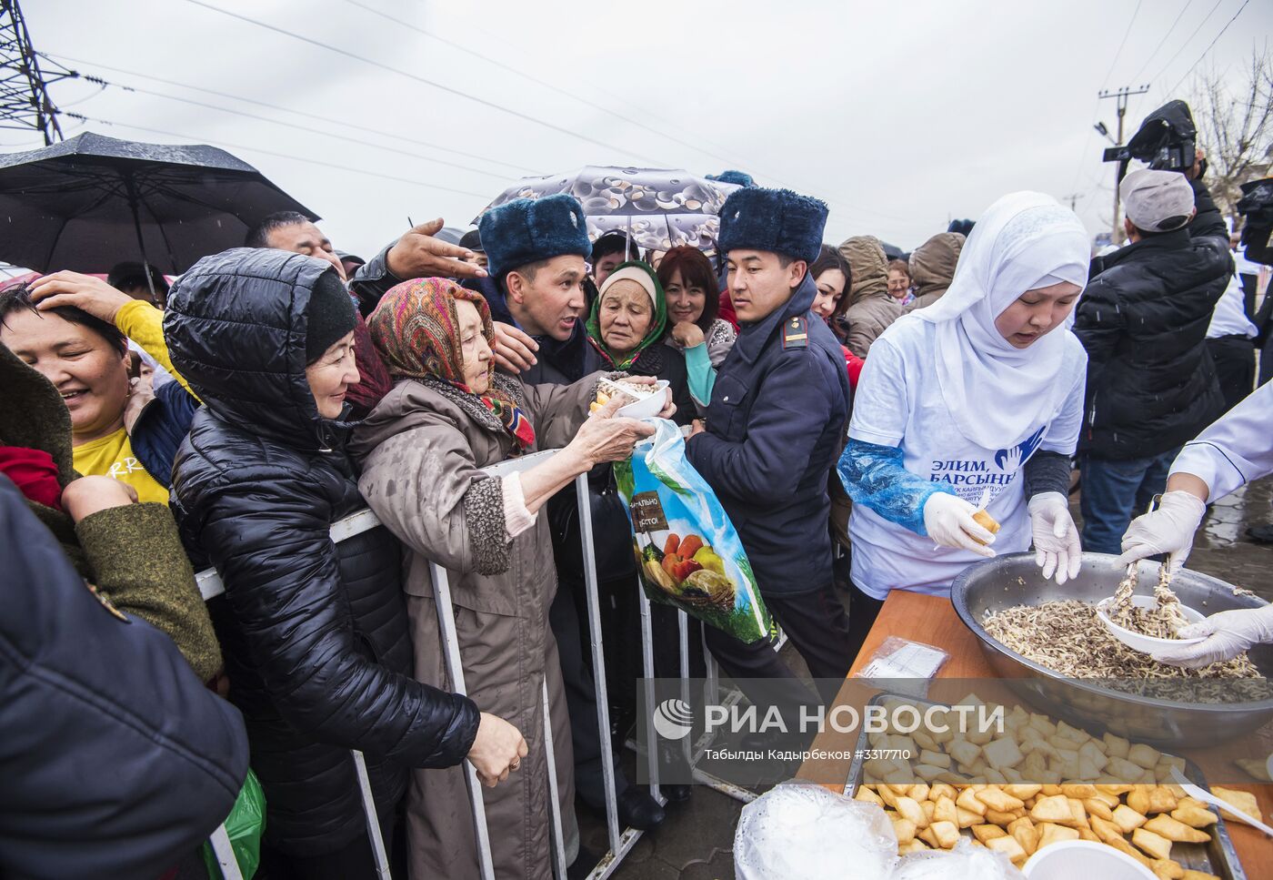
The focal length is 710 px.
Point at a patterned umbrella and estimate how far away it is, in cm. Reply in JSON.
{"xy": [636, 201], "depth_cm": 264.4}
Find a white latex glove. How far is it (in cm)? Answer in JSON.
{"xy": [1054, 536], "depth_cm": 128.7}
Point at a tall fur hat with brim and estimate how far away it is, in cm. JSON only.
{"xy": [532, 232], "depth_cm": 164.4}
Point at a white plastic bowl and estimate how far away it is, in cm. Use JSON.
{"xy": [1138, 637], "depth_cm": 101.4}
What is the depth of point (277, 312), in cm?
91.7
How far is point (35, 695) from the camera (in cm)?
59.5
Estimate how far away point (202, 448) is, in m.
0.945
